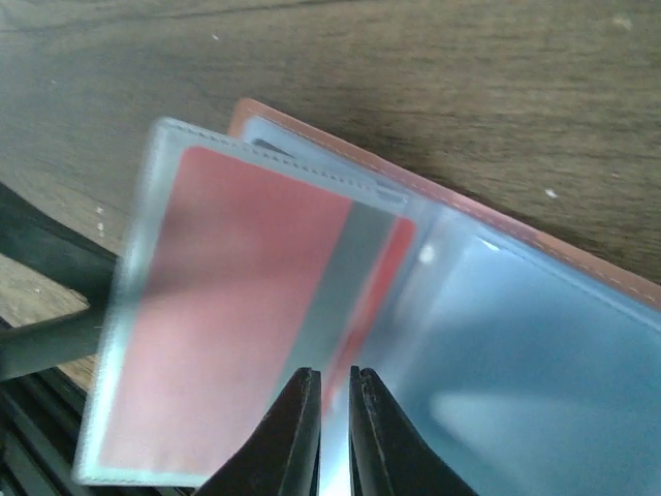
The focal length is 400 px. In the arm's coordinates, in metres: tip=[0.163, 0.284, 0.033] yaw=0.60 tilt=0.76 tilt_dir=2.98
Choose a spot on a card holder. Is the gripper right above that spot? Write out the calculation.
Card holder: pixel (514, 345)
Spot straight below the gripper: (348, 387)
Error right in the picture ≈ 0.036 m
Error up in the picture ≈ 0.013 m
Picture right, in the arm's axes = (cos(yaw), sin(yaw)) = (cos(0.60), sin(0.60)) = (0.825, 0.565)
Picture up, in the arm's axes = (-sin(yaw), cos(yaw)) = (-0.565, 0.825)
Move = error right · picture right + error up · picture up = 0.036 · (0.825, 0.565) + 0.013 · (-0.565, 0.825) = (0.022, 0.031) m
Goal = tip + move = (0.163, 0.284) + (0.022, 0.031) = (0.185, 0.315) m
Length of the move = √(0.022² + 0.031²) = 0.038 m
Lined up (within 0.02 m)? 0.038 ≥ 0.02, so no
